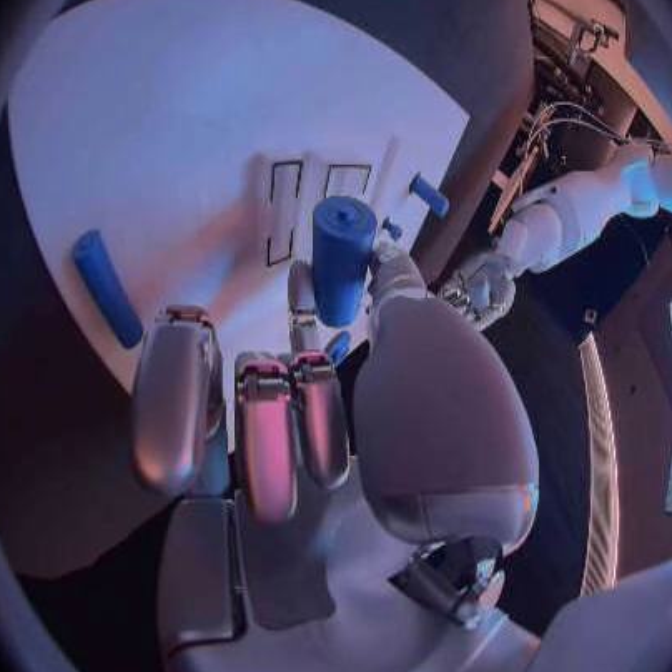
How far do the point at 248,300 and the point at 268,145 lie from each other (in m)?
0.090

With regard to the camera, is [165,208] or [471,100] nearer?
[165,208]

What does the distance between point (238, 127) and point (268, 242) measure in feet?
0.185

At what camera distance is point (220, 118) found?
0.245 feet

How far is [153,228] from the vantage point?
8.2 centimetres

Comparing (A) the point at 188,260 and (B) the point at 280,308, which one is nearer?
(A) the point at 188,260

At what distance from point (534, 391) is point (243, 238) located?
1.843 meters

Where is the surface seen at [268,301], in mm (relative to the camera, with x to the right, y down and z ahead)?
(-55, -22, 179)

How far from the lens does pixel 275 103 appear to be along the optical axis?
86 mm

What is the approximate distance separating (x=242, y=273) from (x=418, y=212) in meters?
0.243

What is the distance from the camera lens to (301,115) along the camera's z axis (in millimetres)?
99

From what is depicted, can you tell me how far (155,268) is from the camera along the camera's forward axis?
0.093m

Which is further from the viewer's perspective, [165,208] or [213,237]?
[213,237]

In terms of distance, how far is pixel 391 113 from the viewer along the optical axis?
0.446ft

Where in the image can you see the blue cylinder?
[340, 250]

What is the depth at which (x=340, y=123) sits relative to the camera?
0.117 metres

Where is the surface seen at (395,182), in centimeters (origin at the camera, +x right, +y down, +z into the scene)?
(5.6, -11.9, 19.2)

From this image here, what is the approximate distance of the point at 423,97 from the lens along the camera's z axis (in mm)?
143
